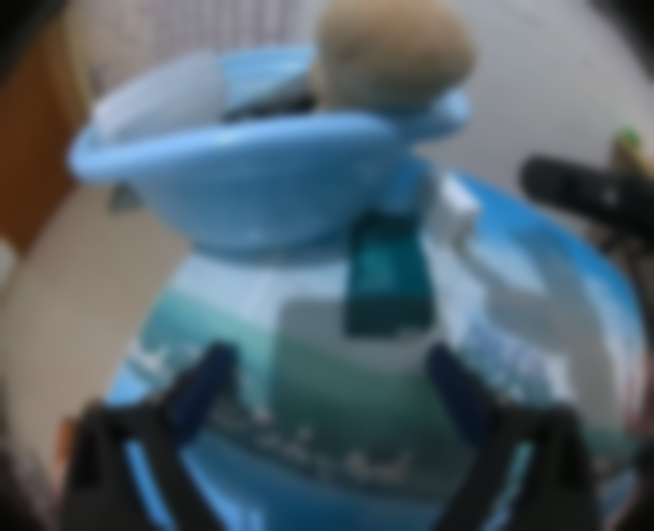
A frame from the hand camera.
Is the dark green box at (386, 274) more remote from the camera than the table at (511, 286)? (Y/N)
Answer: N
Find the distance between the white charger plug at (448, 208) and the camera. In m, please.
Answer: 0.143 m
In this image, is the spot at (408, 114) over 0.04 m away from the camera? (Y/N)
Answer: Y
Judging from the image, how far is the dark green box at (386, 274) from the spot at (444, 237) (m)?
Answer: 0.059 m
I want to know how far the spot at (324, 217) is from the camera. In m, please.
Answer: 0.117 m
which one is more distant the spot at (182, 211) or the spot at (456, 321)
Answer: The spot at (456, 321)
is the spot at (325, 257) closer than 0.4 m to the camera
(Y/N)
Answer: Y
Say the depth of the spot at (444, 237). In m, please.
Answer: 0.154 m
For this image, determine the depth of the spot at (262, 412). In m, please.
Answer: 0.101 m
